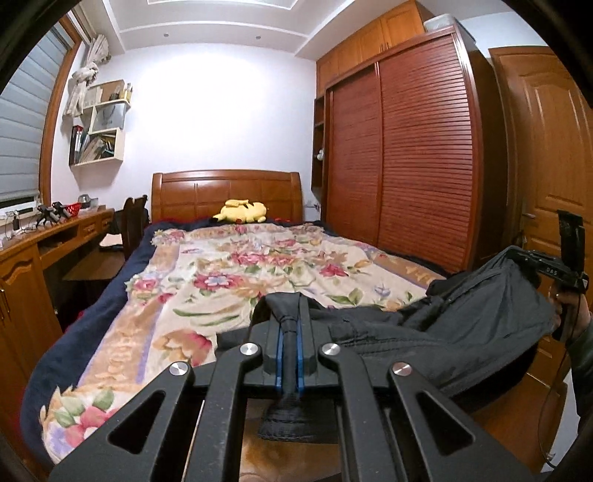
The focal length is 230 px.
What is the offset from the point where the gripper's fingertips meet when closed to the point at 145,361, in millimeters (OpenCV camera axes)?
(-335, 223, 271)

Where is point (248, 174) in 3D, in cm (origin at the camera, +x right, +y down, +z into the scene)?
(-40.7, -70.3, 207.9)

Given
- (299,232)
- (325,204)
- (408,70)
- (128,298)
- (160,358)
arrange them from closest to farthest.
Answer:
(160,358) → (128,298) → (408,70) → (299,232) → (325,204)

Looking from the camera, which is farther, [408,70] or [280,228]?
[280,228]

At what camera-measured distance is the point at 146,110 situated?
155.9 centimetres

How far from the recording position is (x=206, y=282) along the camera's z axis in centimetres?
85.9

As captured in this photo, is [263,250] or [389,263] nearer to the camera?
[389,263]

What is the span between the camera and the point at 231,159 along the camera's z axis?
6.635 ft

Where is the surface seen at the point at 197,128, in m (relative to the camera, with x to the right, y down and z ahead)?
(-0.890, -1.131, 1.822)

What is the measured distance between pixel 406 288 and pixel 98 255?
1837 mm

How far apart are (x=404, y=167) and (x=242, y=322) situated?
3.991 ft

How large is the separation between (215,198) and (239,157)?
1.563ft

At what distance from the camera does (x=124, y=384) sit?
12.41 inches

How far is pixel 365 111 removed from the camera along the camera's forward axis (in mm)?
1424

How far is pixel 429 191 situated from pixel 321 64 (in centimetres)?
209.4

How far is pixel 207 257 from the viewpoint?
45.72 inches

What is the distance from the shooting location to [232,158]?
2.025m

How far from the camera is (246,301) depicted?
74.5 cm

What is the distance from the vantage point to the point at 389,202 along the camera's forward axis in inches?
53.32

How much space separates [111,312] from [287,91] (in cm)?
248.7

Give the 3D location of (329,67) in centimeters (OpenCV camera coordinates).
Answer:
(40.3, -194.3, 187.4)

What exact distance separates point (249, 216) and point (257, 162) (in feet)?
2.057

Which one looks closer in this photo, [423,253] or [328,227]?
[423,253]

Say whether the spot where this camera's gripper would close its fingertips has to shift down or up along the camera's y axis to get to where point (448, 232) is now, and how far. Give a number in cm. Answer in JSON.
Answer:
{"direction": "up", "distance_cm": 11.9}

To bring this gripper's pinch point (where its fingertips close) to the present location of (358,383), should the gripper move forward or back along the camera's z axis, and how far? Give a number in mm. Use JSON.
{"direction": "back", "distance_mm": 69}

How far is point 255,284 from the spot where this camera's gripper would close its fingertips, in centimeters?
77.2

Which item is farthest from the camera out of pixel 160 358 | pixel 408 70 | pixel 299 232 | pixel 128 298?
pixel 299 232
